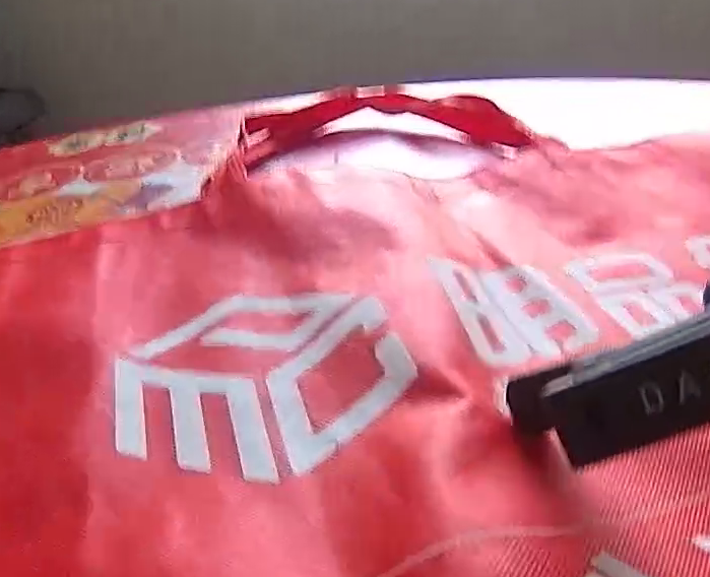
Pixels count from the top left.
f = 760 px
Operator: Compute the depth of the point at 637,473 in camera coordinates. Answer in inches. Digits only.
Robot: 7.8
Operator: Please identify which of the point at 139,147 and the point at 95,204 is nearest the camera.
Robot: point at 95,204
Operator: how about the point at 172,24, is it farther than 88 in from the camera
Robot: nope
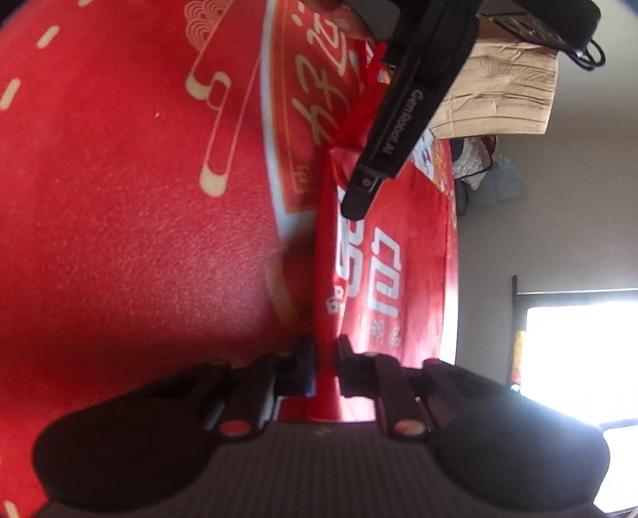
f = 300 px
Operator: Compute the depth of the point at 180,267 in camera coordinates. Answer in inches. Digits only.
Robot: 4.1
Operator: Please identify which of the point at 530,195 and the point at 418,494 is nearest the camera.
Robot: point at 418,494
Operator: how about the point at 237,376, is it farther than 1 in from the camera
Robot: yep
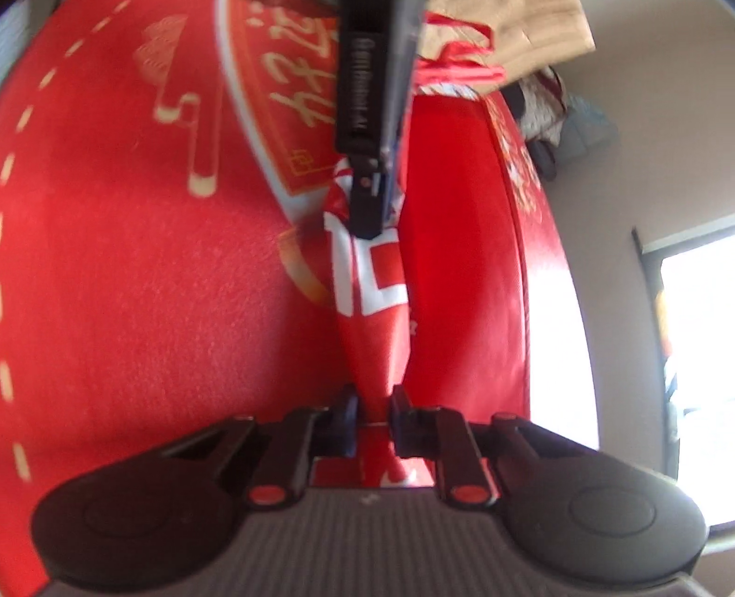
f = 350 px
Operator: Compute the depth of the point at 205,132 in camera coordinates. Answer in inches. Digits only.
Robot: 5.8
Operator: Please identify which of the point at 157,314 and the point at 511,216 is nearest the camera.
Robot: point at 157,314
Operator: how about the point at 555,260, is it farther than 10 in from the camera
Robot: yep
